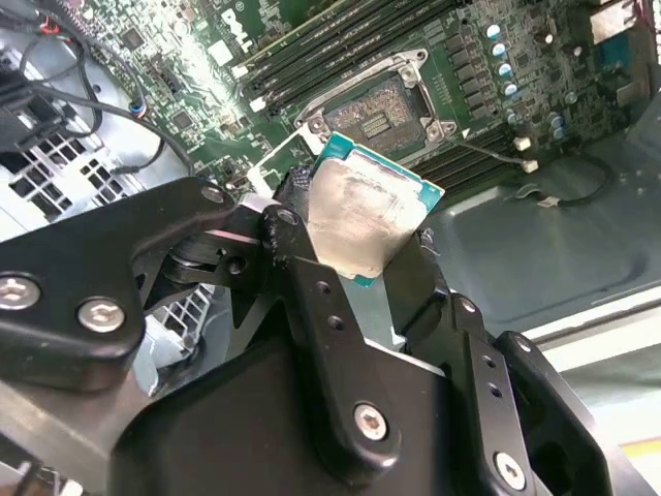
measured depth of the point at 351,273 (inches): 6.1
the point at 298,312 z distance from camera (inches): 3.1
distance camera to the point at 596,426 (inches): 3.6
the point at 568,238 camera range (inches): 10.1
farther from viewpoint the point at 600,87 vs the point at 227,402: point at 600,87
the point at 249,92 observed depth (inches): 10.6
